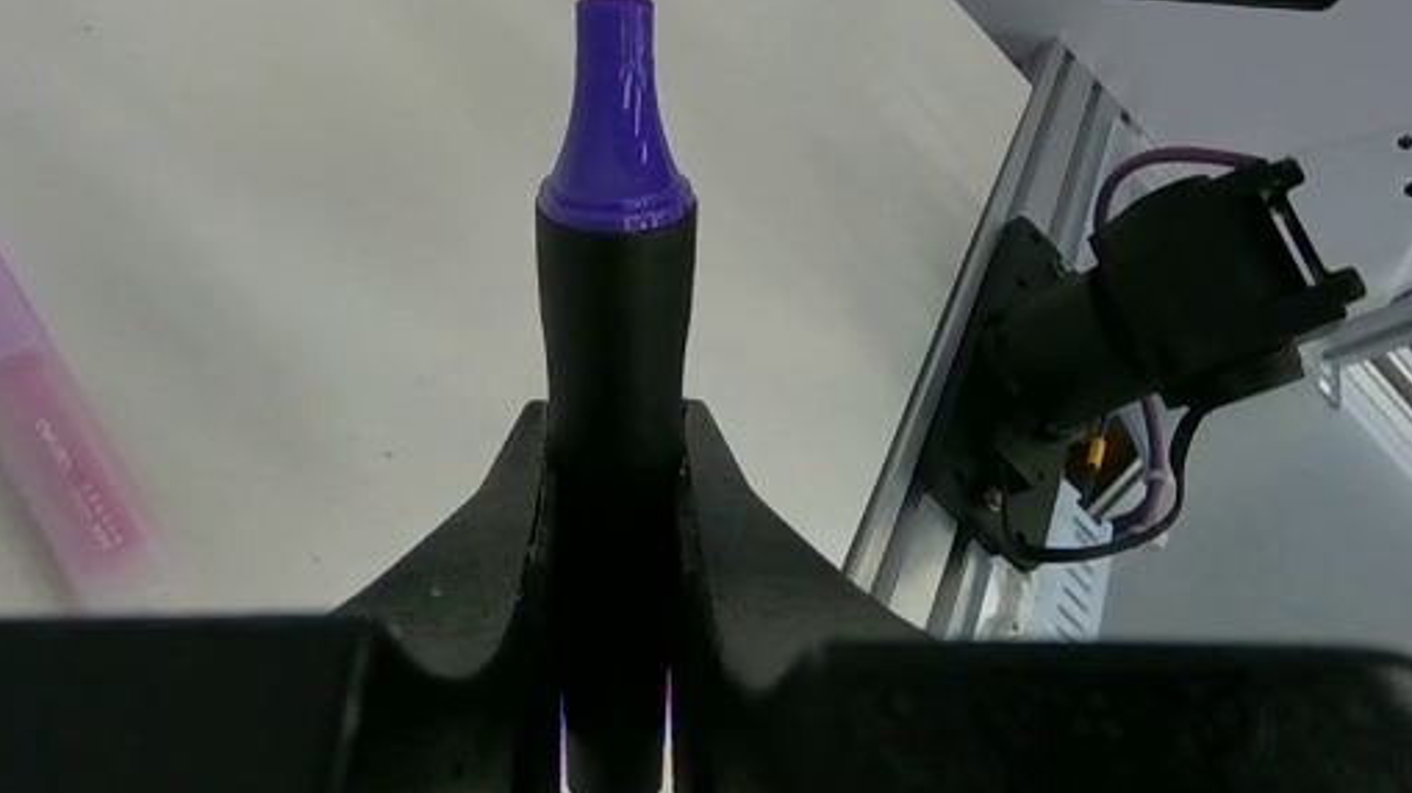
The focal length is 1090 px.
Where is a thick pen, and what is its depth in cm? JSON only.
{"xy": [617, 201], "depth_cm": 10.4}
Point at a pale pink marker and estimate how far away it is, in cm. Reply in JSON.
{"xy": [31, 408], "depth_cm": 26.4}
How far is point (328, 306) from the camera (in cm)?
33.5
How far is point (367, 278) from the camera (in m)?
0.35
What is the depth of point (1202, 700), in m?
0.03
